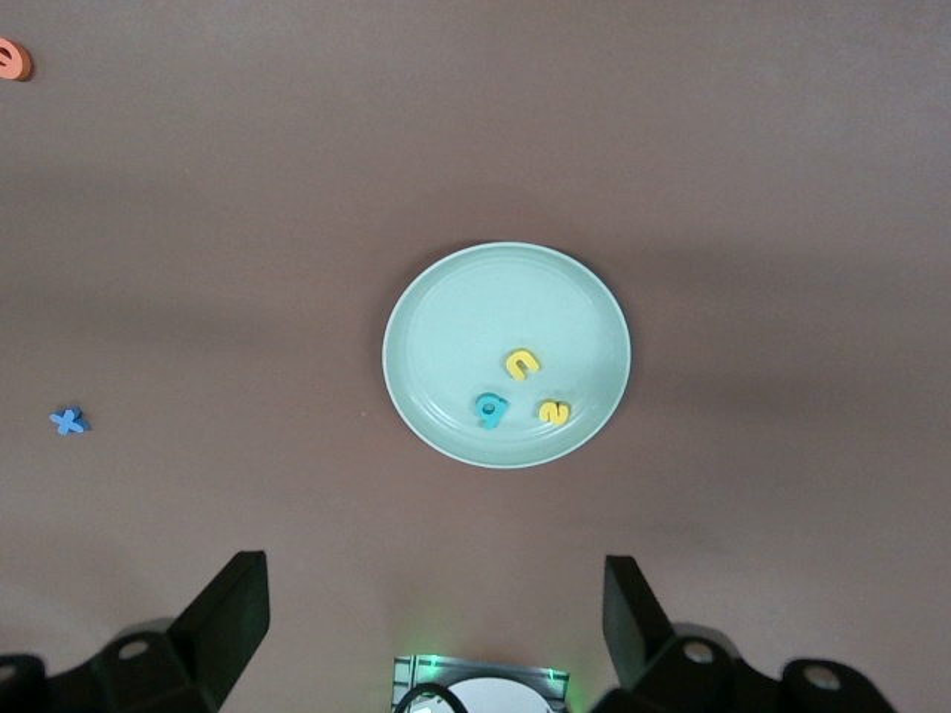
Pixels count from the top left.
fingertip approach distance the green plate at pixel x=446, y=334	0.317 m
